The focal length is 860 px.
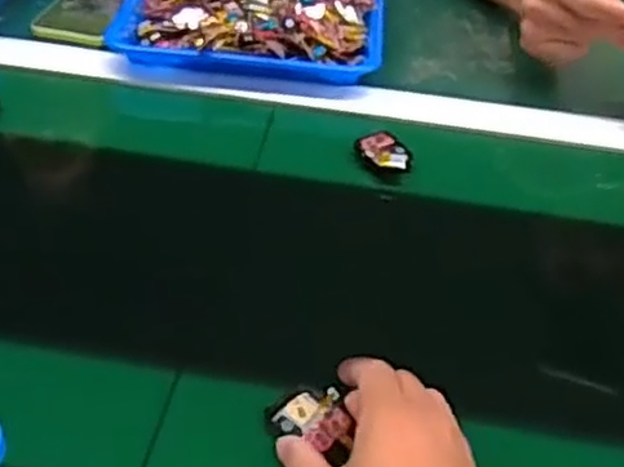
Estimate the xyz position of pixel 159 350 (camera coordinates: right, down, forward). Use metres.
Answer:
(-0.250, 0.191, 1.421)

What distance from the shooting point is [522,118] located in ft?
2.395

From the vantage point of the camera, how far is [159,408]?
50.7 cm

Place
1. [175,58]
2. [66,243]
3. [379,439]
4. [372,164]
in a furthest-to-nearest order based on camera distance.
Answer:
1. [66,243]
2. [175,58]
3. [372,164]
4. [379,439]

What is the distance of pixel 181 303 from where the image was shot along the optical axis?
4.565 feet

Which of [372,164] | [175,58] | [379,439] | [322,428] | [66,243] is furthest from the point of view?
[66,243]

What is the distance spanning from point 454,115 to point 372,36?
10.6cm

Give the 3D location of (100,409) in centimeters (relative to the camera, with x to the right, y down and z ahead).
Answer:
(-12.3, 10.2, 50.4)

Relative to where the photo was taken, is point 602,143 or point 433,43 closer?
point 602,143

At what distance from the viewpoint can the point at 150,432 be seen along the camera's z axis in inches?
19.52

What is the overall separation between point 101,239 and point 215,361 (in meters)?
0.272

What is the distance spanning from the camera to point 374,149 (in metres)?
0.687

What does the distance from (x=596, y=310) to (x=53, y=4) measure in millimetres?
731

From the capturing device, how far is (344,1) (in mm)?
799

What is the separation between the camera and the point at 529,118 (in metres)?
0.727

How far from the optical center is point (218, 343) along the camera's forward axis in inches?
54.98

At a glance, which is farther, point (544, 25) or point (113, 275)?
point (113, 275)

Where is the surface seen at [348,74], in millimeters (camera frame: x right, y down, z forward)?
(31, -139, 750)

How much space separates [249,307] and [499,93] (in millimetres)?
699

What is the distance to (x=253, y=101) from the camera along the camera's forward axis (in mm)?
752

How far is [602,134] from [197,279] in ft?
2.575

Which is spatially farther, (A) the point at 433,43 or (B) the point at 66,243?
(B) the point at 66,243

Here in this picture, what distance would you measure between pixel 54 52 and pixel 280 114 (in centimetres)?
21.6
